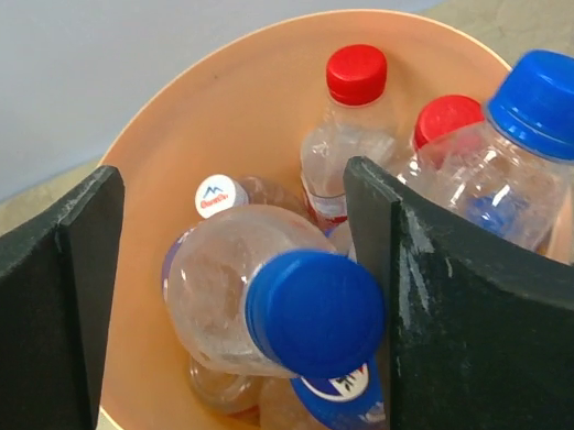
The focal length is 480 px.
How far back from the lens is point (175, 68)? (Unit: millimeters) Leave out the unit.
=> 574
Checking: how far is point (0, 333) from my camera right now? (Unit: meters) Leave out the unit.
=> 0.070
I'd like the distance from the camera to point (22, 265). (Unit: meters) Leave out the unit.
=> 0.075
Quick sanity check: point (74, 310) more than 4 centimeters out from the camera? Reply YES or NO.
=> YES
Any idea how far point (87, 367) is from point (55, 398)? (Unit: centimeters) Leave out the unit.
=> 1.1
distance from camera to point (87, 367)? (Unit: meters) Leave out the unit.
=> 0.100
